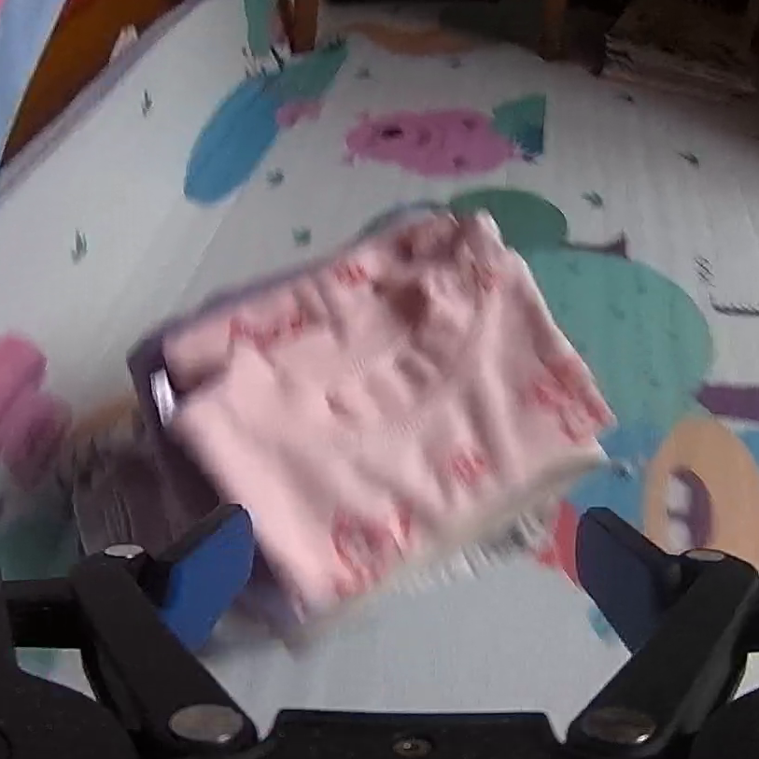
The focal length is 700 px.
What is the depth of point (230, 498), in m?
0.24
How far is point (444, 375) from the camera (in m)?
0.28
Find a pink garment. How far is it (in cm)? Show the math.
Position in the image: (397, 400)
Endpoints: (218, 487), (555, 324)
Size in pixels = √((555 - 218)² + (487 - 324)²) = 374 px
True size ≈ 14.9 cm
Depth = focal length × true size / size in pixels = 700 × 14.9 / 374 = 27.9 cm
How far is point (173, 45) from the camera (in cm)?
65.4
